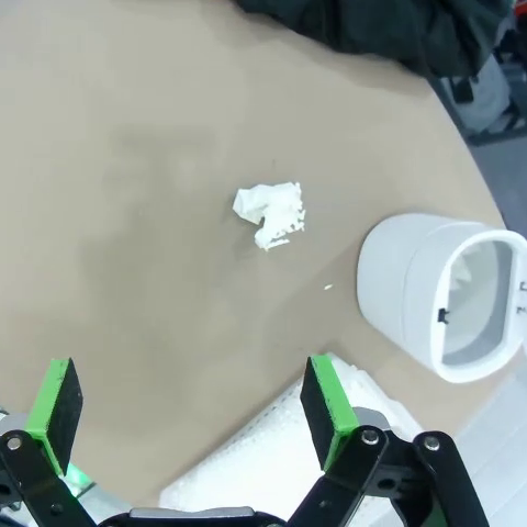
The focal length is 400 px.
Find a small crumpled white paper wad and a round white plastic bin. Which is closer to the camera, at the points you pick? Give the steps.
Small crumpled white paper wad: pixel (269, 214), depth: about 36.9 cm
Round white plastic bin: pixel (412, 291), depth: about 30.7 cm
Comparison: 30.7 < 36.9
Closer to the camera: round white plastic bin
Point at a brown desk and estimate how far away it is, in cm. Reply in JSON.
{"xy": [41, 165], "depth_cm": 33.5}
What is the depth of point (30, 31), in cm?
30.2
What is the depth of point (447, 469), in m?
0.078
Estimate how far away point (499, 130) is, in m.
1.201
